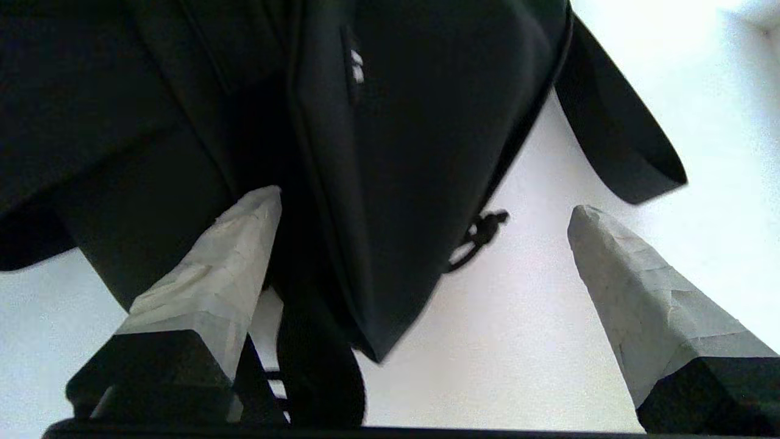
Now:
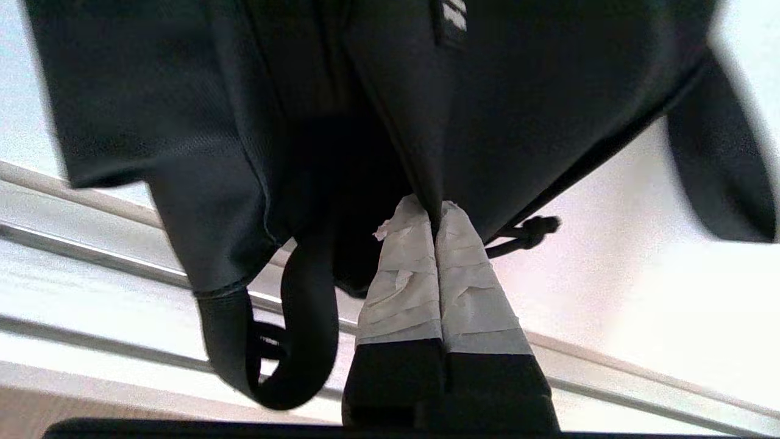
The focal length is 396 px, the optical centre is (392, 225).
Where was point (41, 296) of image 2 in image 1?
out of view
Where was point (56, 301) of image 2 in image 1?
out of view
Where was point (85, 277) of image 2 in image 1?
out of view
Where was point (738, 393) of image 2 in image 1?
out of view
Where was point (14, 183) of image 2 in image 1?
out of view
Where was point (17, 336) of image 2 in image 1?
out of view
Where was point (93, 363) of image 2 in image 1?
out of view
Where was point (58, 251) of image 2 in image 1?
out of view
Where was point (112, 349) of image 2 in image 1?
out of view
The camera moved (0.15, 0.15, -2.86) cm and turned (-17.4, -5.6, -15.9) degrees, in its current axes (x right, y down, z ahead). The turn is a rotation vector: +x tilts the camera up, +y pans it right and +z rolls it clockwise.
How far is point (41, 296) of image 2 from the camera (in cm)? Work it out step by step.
Match in image 1: out of view, so can't triangulate
Depth ≈ 17.7 cm
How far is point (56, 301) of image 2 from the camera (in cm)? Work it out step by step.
Match in image 1: out of view, so can't triangulate
Depth ≈ 17.9 cm
